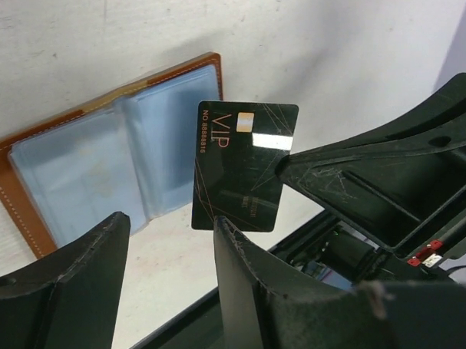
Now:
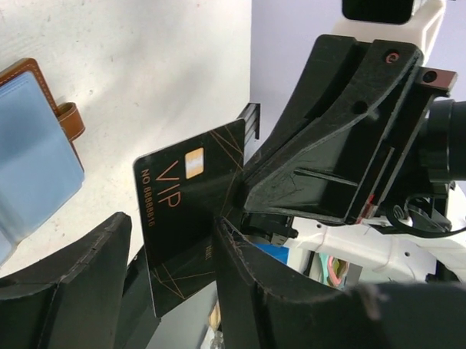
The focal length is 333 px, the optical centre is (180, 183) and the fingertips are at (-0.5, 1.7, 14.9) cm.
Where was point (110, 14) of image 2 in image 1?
[298, 23]
